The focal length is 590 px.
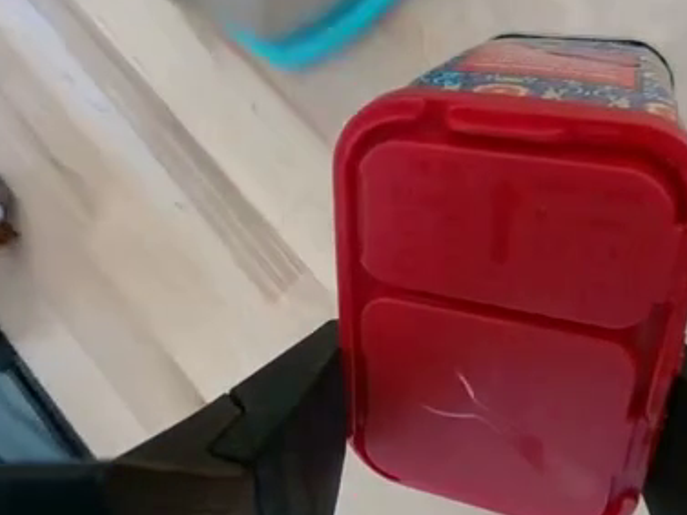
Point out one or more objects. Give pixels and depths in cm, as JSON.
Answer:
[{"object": "red lid", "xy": [522, 339], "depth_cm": 7.8}]

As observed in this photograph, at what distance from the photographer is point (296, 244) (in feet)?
0.856

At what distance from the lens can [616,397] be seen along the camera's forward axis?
7.6 centimetres

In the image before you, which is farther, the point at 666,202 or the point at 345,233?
the point at 345,233

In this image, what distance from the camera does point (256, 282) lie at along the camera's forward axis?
275mm

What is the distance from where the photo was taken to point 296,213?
25.8cm

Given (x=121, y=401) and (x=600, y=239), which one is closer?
(x=600, y=239)

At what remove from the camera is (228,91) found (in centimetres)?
26.3

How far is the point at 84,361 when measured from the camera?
13.46 inches

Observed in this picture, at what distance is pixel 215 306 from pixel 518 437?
0.726ft

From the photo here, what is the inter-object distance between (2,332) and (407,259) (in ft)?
1.172

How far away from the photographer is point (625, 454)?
0.079 meters

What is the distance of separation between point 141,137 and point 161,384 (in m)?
0.125

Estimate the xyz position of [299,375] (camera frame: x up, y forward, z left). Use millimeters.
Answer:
(-16, 82, 6)

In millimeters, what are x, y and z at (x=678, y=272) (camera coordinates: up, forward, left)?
(-2, 66, -40)

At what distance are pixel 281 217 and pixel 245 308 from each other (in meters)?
0.049

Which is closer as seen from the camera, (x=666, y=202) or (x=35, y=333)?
(x=666, y=202)

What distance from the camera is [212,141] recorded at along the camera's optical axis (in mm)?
273
